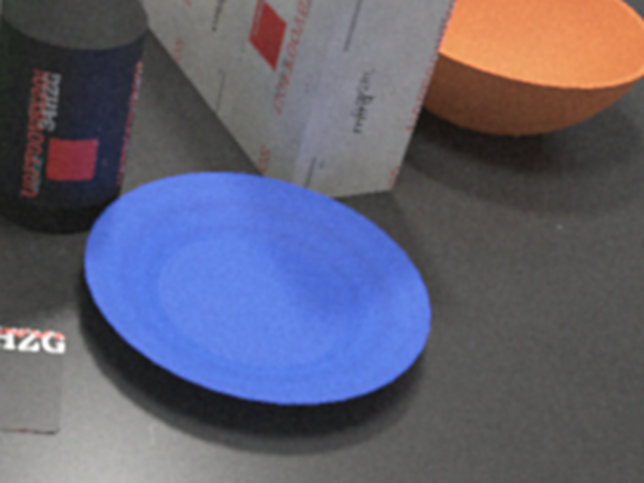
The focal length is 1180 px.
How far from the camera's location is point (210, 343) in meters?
0.48

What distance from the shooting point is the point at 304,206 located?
55.8 cm

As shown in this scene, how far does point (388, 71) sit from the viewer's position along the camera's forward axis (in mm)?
556

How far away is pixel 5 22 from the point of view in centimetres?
47.0

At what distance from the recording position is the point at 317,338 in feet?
1.65

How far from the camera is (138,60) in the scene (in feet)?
1.61

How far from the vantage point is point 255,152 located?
598 mm

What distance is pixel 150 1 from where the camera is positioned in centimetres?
68.2
